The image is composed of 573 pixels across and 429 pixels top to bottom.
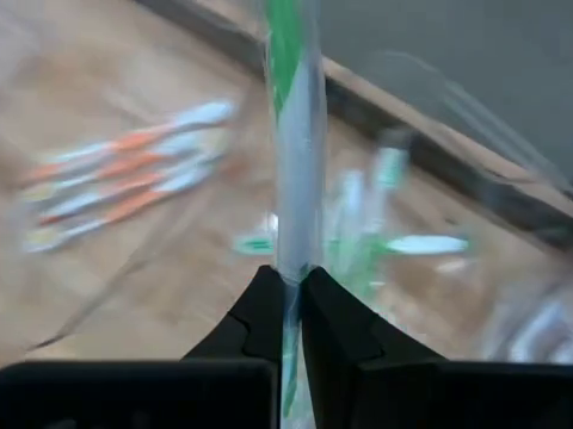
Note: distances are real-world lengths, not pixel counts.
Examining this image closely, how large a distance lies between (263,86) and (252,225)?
126 millimetres

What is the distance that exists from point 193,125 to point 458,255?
0.24m

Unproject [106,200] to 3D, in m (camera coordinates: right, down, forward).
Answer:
(-0.152, -0.012, 0.316)

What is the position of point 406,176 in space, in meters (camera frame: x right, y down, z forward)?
(0.097, -0.031, 0.327)

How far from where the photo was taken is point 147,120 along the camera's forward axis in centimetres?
33.8

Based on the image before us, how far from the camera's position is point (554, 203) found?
31.4 cm

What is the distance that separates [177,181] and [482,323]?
264mm

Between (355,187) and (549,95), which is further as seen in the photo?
(549,95)

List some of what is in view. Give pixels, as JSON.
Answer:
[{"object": "green toothbrush", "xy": [290, 143]}]

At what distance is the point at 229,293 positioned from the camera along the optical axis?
311 millimetres

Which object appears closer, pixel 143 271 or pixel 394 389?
pixel 394 389

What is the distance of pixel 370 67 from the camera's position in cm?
34.0

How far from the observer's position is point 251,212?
0.33m

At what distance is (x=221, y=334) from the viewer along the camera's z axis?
6.6cm

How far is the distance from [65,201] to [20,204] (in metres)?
0.05

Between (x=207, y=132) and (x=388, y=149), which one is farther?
(x=207, y=132)

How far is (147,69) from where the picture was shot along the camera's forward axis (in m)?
0.35

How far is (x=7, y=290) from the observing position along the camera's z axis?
31.0 cm
